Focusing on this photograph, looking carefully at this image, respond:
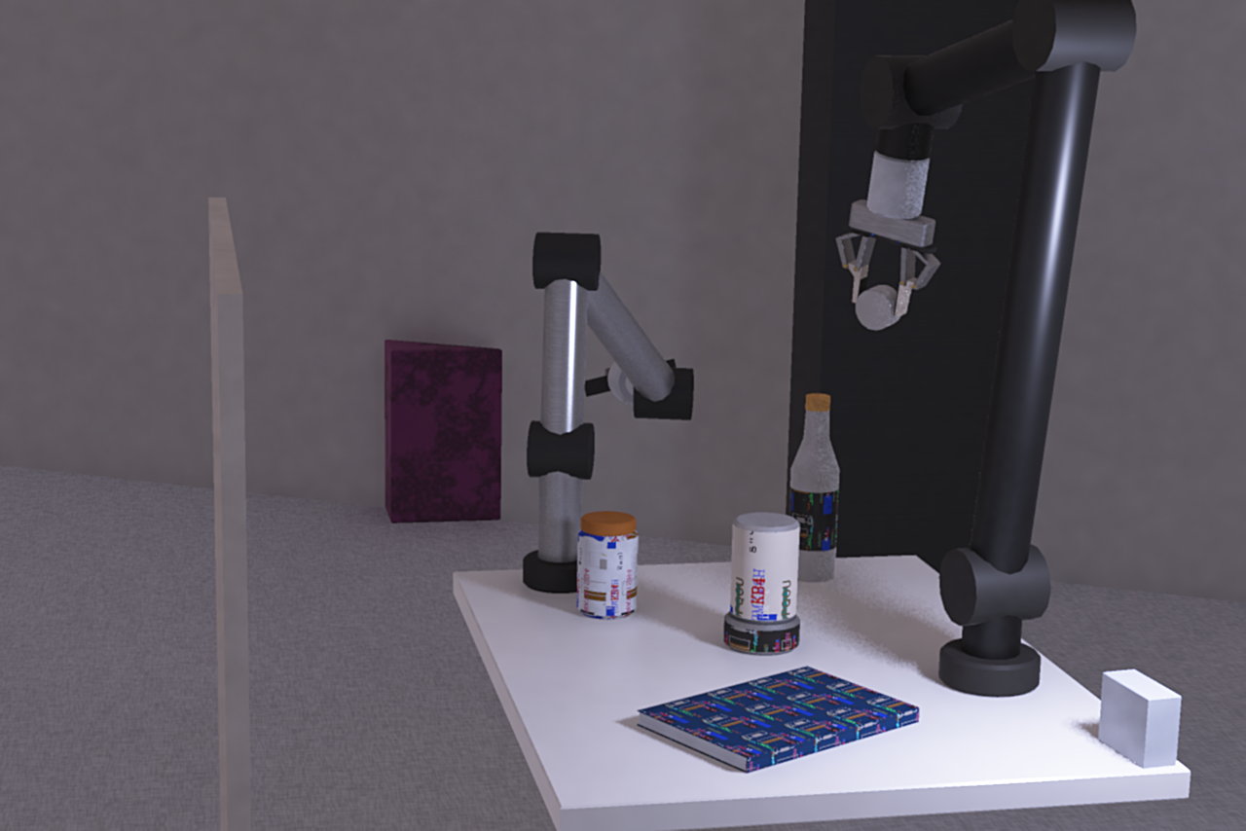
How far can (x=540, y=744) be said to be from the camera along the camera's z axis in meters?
2.002

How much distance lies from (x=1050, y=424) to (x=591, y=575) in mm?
2590

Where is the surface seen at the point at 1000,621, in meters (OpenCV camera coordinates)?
(0.395, 0.216, 2.169)

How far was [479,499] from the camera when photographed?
5.262 m

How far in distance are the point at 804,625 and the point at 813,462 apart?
240 mm

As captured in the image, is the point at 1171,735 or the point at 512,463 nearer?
the point at 1171,735

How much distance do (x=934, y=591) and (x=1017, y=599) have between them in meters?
0.393

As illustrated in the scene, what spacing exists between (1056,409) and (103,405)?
2.558 meters

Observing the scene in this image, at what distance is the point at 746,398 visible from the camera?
5004mm

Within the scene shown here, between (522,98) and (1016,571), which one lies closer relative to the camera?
(1016,571)

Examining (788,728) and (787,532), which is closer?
(788,728)

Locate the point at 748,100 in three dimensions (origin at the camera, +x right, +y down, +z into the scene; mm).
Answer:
(294, -741, 4868)

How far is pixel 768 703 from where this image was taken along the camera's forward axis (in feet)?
6.848

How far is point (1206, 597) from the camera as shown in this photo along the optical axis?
472.3 centimetres

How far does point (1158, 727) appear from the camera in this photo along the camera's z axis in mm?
1967

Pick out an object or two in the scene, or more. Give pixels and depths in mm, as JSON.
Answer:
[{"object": "bottle", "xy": [816, 494], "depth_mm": 2555}, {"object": "book", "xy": [777, 718], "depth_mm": 2043}]

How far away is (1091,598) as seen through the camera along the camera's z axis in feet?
15.417

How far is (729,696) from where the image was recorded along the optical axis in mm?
2105
